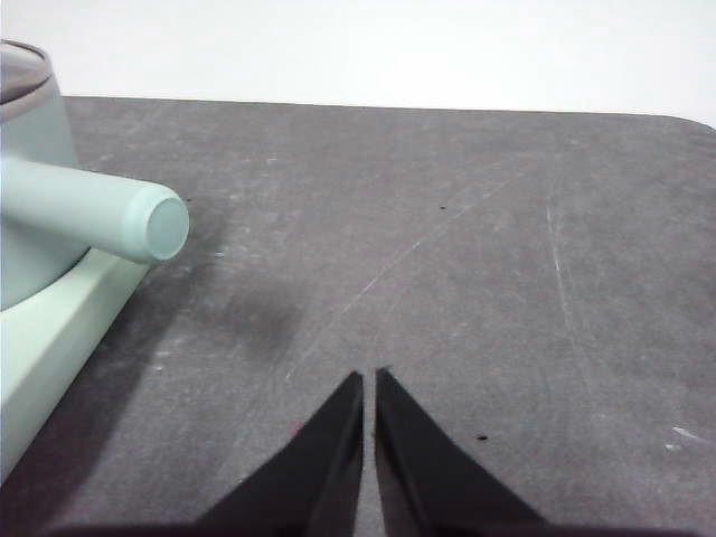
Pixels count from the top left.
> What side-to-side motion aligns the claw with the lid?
It comes to 6.2 inches to the left.
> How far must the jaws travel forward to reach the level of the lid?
Close to 5.8 inches.
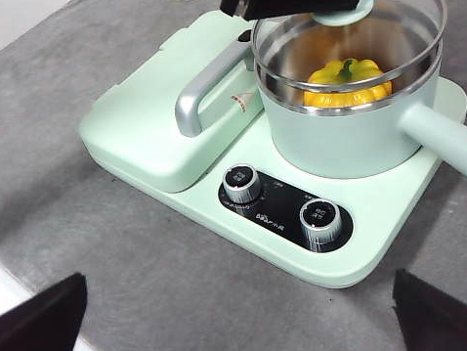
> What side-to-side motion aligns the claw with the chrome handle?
It comes to 1.9 inches to the left.
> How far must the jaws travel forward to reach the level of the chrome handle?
Close to 12.4 inches.
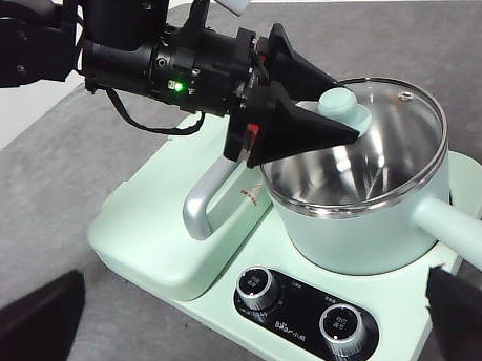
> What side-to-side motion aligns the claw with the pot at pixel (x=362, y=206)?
It comes to 3.0 inches to the right.
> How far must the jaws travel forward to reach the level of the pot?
Close to 8.1 inches.
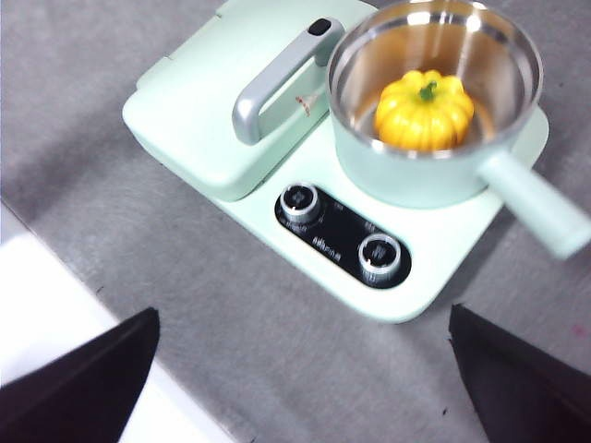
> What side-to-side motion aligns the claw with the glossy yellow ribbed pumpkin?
It comes to 3.9 inches to the right.
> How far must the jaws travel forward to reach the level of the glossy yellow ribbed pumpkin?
Close to 9.5 inches.
